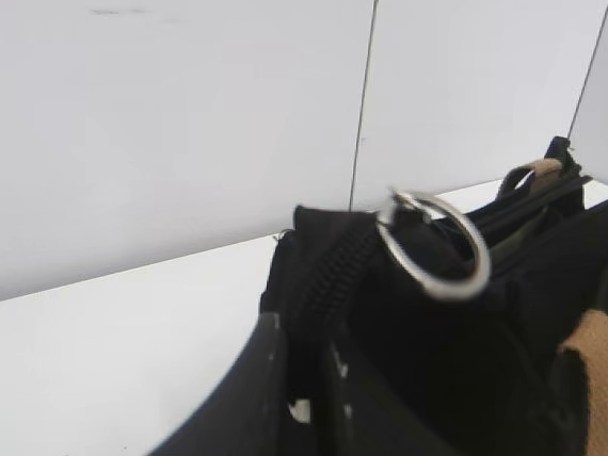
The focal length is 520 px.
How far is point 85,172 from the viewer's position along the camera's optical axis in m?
0.44

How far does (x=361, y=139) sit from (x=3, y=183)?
1.175ft

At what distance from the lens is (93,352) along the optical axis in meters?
0.41

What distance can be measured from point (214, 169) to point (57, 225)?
0.490 ft

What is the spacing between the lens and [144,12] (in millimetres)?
403

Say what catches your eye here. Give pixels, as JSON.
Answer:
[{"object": "bag", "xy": [460, 370]}]

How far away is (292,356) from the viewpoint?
10.3 centimetres

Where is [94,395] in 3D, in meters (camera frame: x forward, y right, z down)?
(0.369, -0.147, 0.117)

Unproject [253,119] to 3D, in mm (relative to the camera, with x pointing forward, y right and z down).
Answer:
(504, -49, -105)

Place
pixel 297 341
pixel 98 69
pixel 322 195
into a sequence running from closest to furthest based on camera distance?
pixel 297 341, pixel 98 69, pixel 322 195

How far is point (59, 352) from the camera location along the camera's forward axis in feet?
1.31

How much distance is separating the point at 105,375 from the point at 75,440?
0.194ft

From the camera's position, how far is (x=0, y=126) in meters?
0.40

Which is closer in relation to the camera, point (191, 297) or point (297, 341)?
point (297, 341)

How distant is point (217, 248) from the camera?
0.56m

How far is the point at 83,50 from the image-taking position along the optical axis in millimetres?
394

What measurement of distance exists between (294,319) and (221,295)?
392 mm
